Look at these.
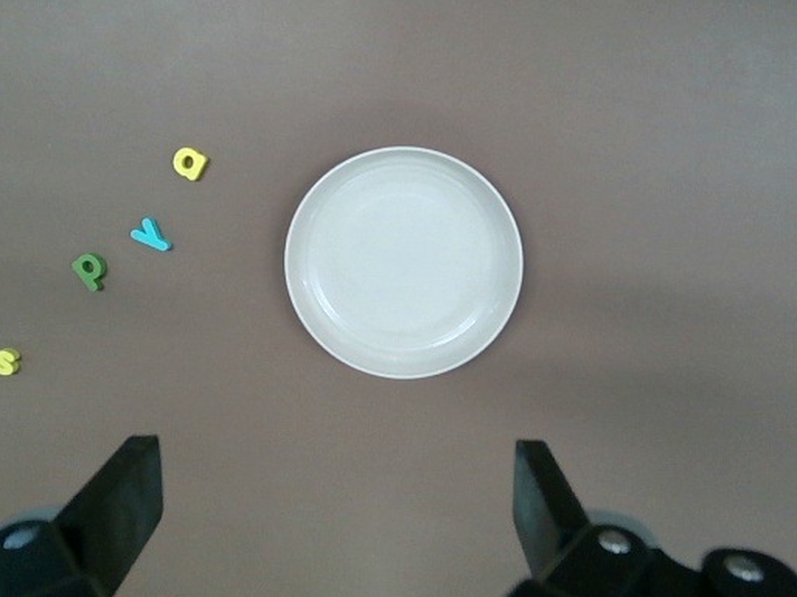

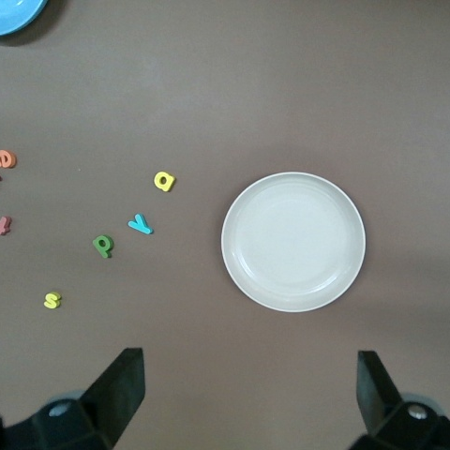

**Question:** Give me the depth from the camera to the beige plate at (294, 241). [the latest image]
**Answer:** The camera is 52.2 centimeters from the beige plate at (294, 241).

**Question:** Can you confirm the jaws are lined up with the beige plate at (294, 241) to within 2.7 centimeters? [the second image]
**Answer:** No.

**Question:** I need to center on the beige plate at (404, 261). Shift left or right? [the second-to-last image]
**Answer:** I'd say right.

